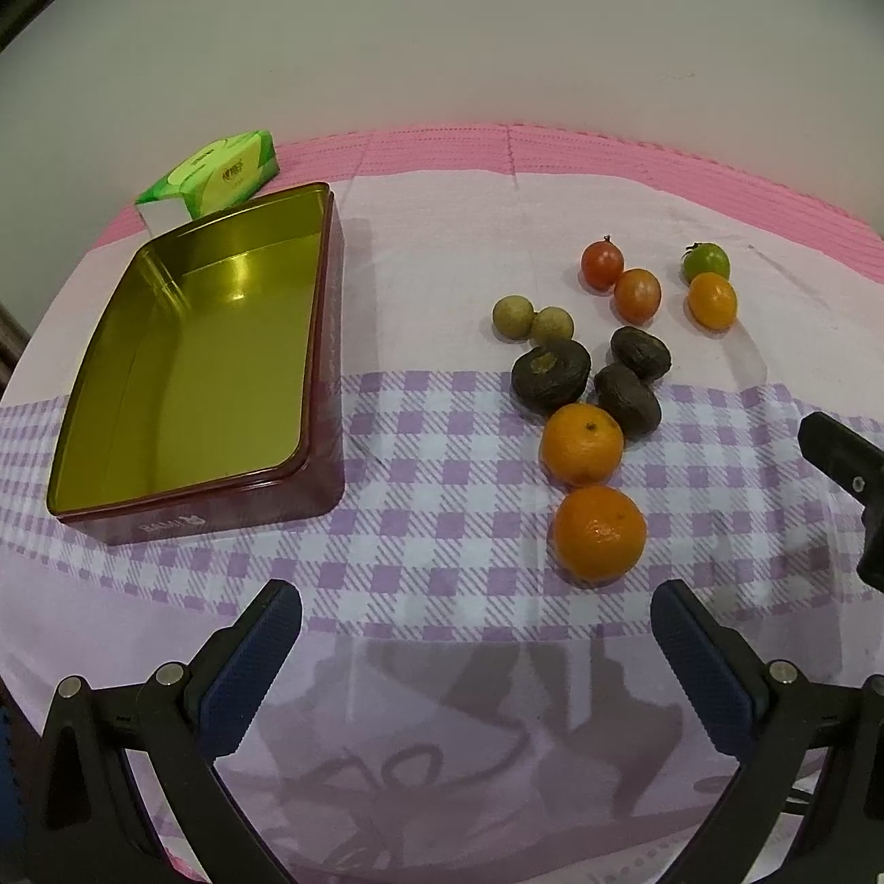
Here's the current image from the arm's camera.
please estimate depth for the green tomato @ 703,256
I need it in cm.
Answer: 24.0
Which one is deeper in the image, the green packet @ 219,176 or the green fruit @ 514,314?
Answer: green packet
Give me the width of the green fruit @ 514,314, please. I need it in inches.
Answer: 0.9
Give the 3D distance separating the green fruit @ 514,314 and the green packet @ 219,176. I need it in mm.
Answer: 331
